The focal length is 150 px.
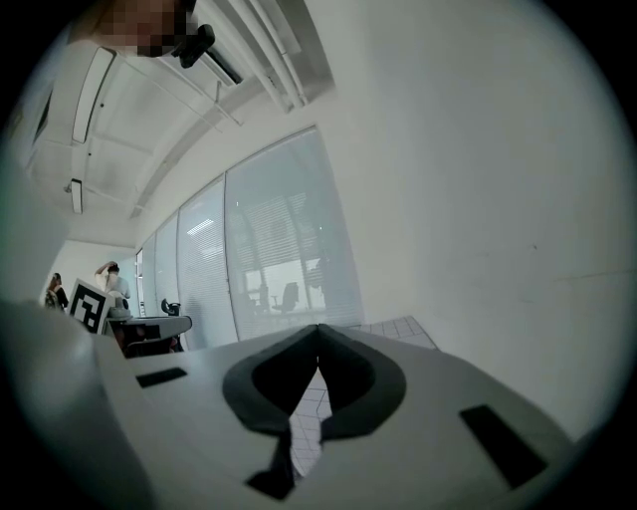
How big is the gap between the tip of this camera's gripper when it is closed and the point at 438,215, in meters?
0.454

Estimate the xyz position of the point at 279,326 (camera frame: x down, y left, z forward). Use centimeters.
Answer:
(54.6, 29.3, 101.4)

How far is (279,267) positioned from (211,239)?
0.854m

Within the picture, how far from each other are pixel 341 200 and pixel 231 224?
0.990 meters

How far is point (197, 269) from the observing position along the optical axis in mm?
1339

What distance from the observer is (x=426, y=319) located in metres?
0.527

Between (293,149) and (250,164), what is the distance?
1.501 feet

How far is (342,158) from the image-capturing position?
3.195 ft

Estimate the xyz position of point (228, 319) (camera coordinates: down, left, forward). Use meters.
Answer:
(0.604, 0.813, 1.156)

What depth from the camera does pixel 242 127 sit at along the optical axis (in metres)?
1.368

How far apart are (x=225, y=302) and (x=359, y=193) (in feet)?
4.618

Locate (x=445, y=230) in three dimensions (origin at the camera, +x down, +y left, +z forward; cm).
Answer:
(-5.8, -34.0, 33.0)

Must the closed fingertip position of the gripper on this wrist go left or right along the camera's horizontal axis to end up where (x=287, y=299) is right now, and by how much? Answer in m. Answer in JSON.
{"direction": "left", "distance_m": 0.218}

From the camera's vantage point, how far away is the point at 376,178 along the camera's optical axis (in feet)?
2.927

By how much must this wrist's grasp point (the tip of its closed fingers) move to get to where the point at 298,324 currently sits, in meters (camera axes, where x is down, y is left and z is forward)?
(0.451, 0.139, 0.871)

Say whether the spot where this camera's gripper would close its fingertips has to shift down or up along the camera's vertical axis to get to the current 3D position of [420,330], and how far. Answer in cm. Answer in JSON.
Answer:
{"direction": "down", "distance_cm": 30.7}

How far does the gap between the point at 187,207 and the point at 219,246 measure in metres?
0.966

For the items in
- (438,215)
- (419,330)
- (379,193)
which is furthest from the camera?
(379,193)

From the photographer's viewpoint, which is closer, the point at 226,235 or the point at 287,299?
the point at 287,299

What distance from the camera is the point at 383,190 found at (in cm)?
87.4

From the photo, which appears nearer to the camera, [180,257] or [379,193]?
[379,193]

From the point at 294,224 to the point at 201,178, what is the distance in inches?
61.04

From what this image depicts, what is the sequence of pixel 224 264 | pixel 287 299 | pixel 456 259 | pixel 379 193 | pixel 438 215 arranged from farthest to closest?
pixel 224 264 > pixel 287 299 > pixel 379 193 > pixel 438 215 > pixel 456 259

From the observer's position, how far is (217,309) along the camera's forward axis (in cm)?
120.4

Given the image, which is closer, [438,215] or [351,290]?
[438,215]

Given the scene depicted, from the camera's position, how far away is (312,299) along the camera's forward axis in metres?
0.967

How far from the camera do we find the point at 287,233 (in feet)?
3.476
